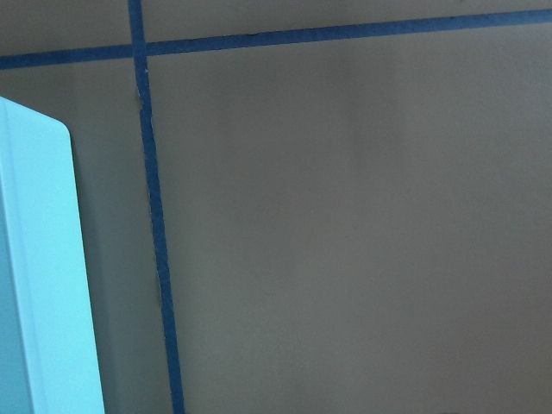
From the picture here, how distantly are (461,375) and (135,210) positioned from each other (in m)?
0.308

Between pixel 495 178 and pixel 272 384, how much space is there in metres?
0.254

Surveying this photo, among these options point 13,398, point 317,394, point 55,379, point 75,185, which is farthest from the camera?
point 317,394

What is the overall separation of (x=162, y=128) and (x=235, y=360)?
0.202m

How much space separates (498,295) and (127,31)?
37.3cm

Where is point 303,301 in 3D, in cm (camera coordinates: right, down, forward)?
(2.2, 8.0, 33.5)

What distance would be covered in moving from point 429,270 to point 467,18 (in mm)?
206

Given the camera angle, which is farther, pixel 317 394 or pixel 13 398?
pixel 317 394

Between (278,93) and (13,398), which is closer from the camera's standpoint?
(13,398)

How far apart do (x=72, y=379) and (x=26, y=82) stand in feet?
0.756

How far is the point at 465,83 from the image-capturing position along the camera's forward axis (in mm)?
322

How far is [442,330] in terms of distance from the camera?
0.338m

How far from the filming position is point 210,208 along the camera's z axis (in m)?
0.328

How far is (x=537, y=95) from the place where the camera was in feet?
1.061

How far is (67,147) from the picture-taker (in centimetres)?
31.1

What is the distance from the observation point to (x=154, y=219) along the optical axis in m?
0.327

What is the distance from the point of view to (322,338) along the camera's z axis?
0.338 meters

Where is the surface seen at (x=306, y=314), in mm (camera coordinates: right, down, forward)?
(25, 92, 336)

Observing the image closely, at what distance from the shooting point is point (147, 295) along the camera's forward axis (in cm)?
33.2

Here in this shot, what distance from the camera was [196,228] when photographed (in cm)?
32.9

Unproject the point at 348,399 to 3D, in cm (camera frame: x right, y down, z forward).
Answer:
(6.2, 16.7, 34.2)

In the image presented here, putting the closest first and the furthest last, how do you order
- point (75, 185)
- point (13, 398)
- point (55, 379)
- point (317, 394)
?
point (13, 398) < point (55, 379) < point (75, 185) < point (317, 394)

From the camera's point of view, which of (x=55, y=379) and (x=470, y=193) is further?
(x=470, y=193)
